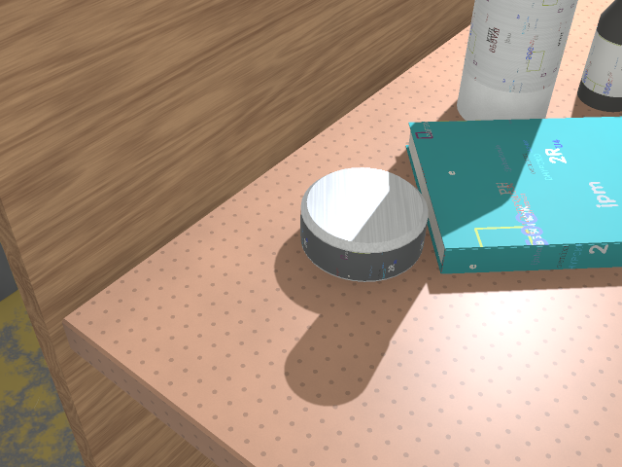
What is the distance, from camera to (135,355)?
435 millimetres

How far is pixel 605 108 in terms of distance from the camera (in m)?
0.633

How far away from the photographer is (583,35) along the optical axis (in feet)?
2.412

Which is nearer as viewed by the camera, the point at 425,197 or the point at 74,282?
the point at 74,282

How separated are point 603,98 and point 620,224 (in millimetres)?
179

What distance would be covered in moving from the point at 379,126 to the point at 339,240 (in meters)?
0.182

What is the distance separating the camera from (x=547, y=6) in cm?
53.1

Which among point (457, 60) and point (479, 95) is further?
point (457, 60)

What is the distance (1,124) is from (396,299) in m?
0.254

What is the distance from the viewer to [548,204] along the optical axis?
1.663 feet

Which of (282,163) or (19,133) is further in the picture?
(282,163)

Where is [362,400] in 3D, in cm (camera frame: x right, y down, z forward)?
(2.9, 9.4, 41.5)

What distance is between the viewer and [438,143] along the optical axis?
55.8 centimetres

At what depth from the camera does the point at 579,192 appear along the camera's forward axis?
1.697ft

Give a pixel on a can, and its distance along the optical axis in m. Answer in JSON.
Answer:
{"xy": [362, 224], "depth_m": 0.471}

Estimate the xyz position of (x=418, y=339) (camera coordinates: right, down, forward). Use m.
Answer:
(0.066, 0.064, 0.448)

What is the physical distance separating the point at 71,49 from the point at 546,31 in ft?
1.144

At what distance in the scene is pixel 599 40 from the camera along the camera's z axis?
60.8cm
